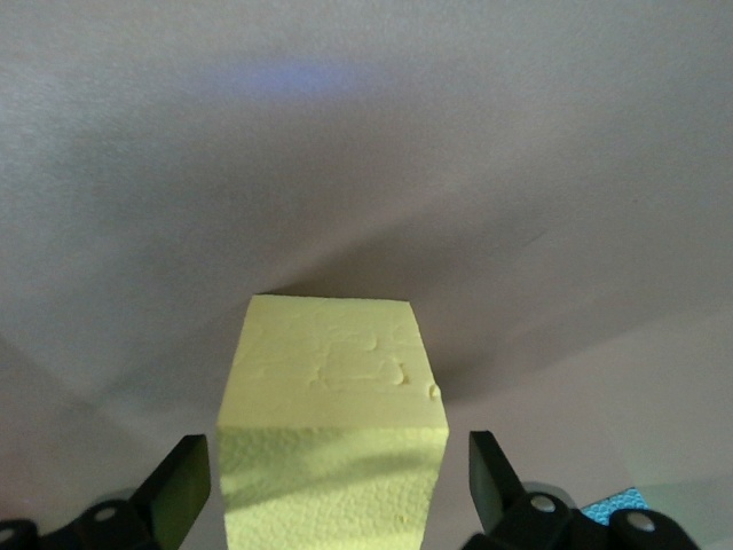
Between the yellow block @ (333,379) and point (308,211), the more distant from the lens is point (308,211).
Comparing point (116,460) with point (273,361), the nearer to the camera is point (273,361).
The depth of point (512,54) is 12.6 cm.
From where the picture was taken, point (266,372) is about 12.5 cm away.
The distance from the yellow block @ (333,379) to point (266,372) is 1.9 cm.
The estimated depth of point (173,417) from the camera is 18.8 cm.
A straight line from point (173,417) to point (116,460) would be 4.0 cm long.
